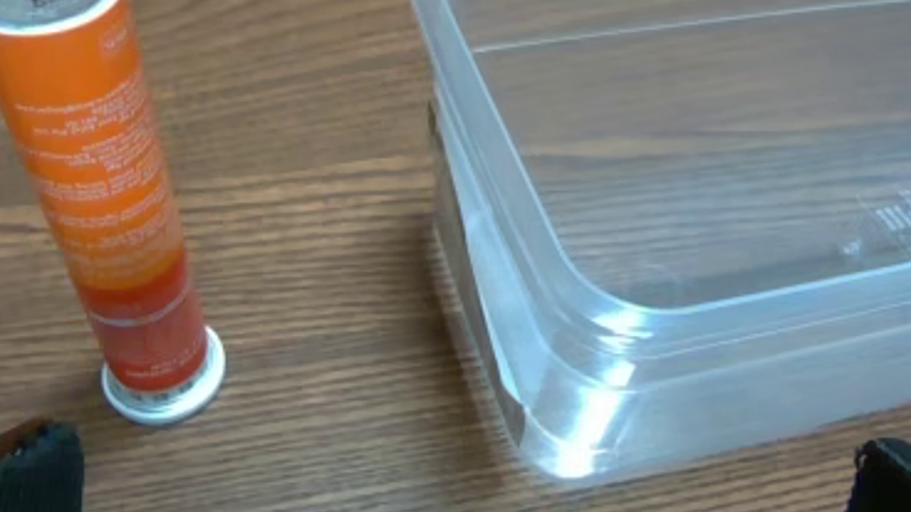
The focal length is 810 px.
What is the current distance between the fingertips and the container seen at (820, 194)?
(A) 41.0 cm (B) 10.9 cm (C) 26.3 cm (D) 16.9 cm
C
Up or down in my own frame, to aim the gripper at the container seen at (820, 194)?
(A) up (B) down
B
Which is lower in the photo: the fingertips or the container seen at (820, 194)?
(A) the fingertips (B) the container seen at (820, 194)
A
